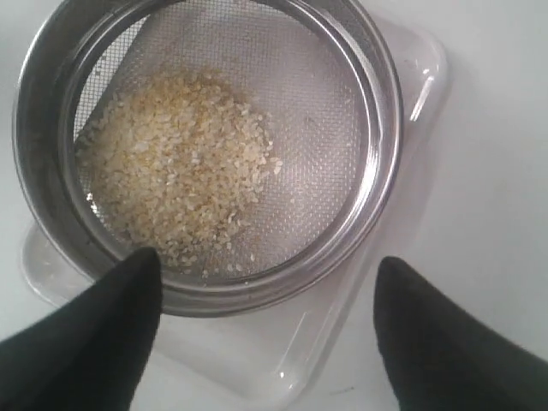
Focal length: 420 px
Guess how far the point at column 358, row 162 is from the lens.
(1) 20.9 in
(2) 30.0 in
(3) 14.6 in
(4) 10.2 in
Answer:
4
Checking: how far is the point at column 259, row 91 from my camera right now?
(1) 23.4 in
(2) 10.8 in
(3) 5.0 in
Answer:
2
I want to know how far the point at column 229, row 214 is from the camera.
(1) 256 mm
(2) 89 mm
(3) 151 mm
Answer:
1
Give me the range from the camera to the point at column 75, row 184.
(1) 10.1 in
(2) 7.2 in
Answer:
1
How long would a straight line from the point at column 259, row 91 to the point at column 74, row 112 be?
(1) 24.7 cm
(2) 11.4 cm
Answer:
2
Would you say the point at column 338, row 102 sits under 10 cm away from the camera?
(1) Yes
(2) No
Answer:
2
